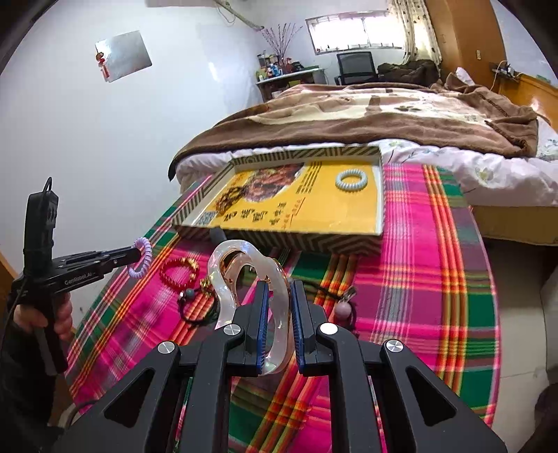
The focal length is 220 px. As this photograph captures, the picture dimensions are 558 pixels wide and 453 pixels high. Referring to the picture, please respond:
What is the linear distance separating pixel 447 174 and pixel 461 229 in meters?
0.14

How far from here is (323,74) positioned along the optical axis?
6.679ft

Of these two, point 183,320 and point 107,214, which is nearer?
point 183,320

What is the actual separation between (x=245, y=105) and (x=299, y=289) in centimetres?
243.9

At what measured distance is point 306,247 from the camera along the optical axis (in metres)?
0.25

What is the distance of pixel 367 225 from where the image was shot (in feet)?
0.83

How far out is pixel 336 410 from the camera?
0.04 m

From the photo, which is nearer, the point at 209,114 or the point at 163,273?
the point at 163,273

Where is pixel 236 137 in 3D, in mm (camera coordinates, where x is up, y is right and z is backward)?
(400, -168, -814)

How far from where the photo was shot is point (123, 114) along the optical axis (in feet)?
3.26

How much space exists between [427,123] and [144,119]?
5.457 ft

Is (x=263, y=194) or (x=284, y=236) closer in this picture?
(x=284, y=236)

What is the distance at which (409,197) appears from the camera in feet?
0.89

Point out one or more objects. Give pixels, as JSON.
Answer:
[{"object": "red bead bracelet", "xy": [178, 272]}]

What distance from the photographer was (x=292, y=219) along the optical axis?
301mm

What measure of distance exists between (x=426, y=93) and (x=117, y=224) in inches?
93.74

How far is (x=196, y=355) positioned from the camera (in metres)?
0.06

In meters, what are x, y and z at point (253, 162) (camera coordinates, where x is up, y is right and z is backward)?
(0.160, -0.053, -0.466)
